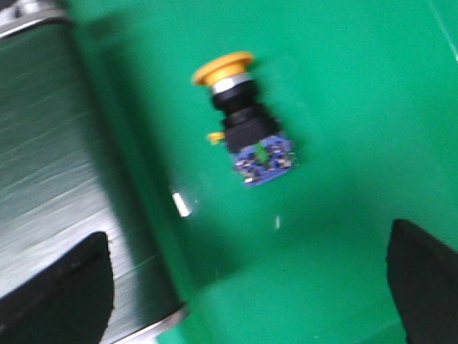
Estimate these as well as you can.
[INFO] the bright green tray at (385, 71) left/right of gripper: right
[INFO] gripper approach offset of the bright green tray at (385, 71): 17.9 centimeters
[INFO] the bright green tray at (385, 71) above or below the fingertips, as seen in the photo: above
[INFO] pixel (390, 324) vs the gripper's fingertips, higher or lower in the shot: lower
